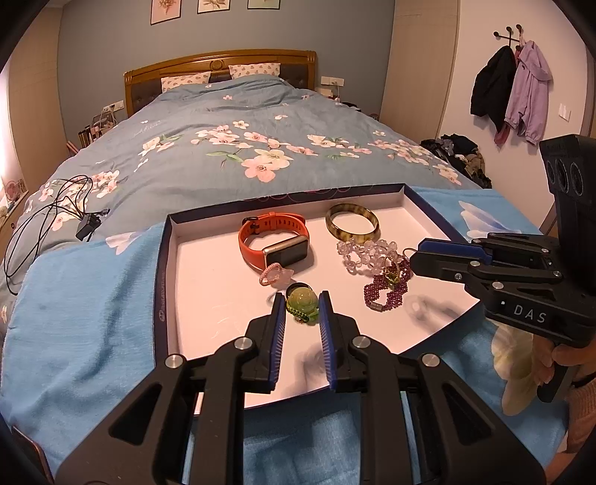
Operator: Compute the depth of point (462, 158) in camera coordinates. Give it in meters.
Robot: 1.226 m, roughly.
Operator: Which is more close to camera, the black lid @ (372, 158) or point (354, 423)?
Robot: I don't see a black lid.
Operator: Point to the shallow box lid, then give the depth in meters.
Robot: (168, 268), 0.177 m
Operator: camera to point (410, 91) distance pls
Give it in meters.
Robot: The camera is 1.711 m from point (410, 91).
